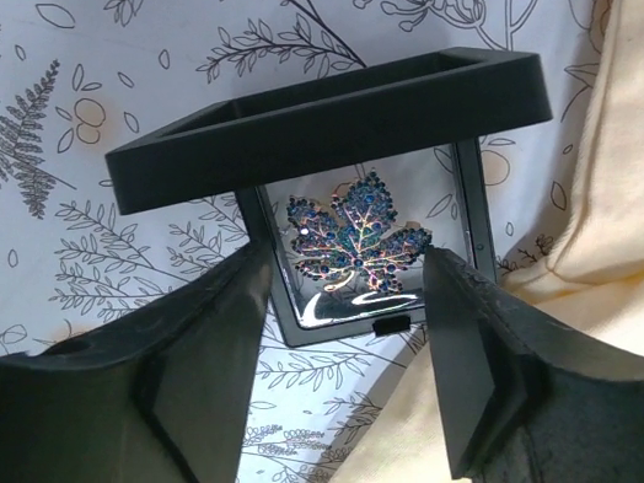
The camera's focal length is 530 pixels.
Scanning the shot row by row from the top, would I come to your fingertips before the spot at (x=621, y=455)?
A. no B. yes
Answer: B
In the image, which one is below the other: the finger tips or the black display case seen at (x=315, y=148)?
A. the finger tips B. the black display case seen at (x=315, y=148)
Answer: A
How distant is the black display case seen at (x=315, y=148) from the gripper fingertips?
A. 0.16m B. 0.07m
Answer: B
